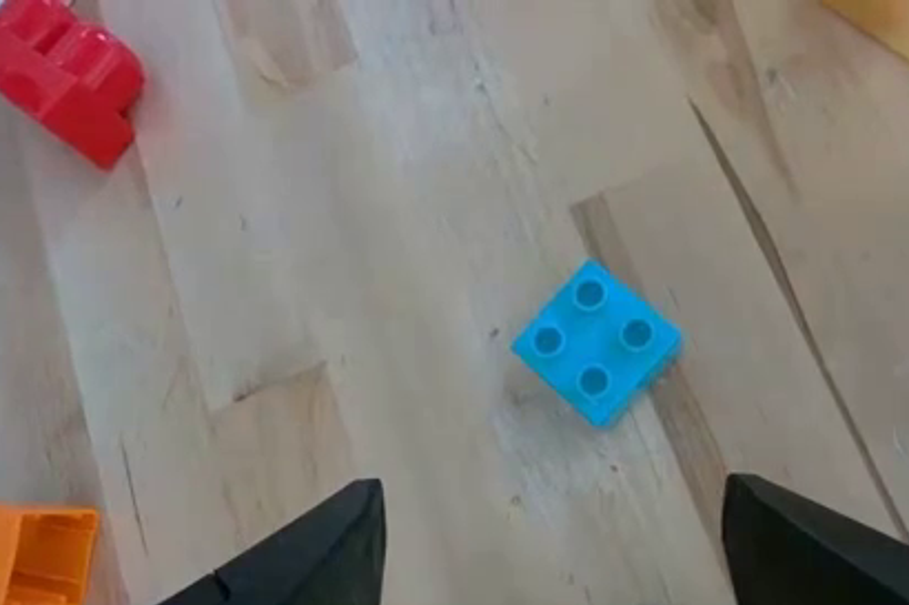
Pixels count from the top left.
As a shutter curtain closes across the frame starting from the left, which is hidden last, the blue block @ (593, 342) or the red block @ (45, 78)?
the blue block
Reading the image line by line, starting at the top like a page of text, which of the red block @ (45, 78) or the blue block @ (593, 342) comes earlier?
the red block
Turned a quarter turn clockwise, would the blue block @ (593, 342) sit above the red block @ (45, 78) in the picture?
no
